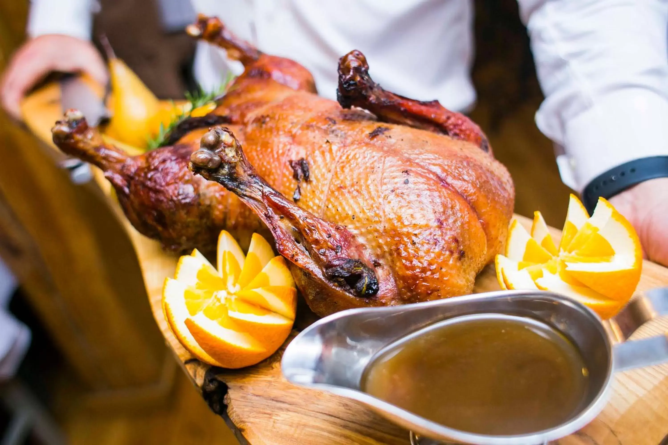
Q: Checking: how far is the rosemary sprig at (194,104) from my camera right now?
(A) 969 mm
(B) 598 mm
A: B
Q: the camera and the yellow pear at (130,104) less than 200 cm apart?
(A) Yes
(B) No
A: A
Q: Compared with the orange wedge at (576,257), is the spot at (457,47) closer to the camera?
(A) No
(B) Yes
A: A
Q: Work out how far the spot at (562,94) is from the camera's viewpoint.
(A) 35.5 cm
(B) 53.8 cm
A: B
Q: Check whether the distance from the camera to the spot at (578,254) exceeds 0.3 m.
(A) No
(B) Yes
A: B
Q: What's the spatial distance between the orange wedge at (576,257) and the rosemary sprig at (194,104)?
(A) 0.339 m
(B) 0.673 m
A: A
